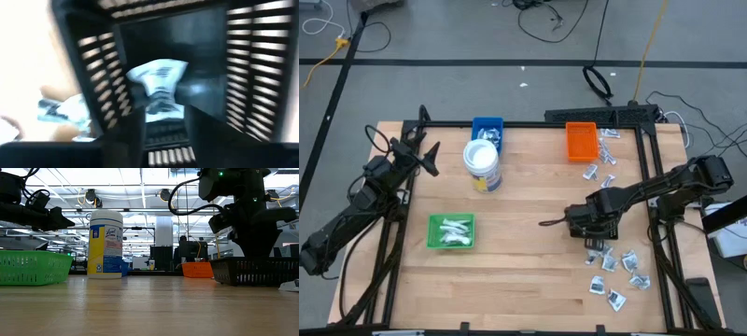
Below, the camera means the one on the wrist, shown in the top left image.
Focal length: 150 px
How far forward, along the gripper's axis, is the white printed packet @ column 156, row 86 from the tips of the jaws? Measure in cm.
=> About 2.5cm
